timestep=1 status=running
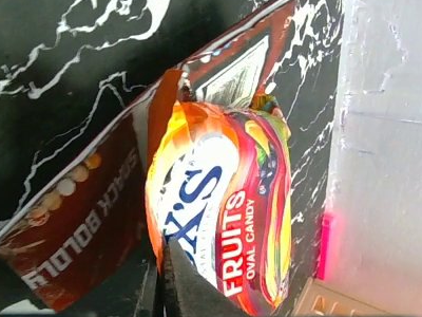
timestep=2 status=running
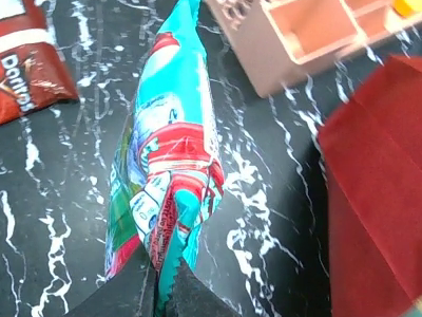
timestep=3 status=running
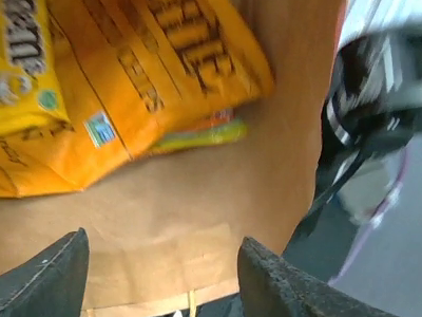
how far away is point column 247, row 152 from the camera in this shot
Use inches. 13.2 inches
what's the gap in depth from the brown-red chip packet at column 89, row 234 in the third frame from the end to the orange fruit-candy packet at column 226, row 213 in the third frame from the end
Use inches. 1.2 inches
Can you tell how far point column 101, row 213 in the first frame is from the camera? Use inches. 4.9 inches
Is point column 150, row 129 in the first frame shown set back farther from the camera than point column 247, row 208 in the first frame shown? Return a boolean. false
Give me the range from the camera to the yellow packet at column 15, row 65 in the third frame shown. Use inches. 11.7 inches
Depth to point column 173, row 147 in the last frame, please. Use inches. 12.7 inches
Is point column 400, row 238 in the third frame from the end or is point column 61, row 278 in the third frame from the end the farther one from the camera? point column 400, row 238 in the third frame from the end
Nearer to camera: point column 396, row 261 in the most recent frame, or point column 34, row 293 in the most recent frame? point column 34, row 293 in the most recent frame
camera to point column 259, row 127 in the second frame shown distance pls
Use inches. 19.1 inches
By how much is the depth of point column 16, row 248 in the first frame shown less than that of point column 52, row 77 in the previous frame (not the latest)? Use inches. 12.2 inches
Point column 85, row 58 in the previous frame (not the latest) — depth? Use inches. 17.8 inches
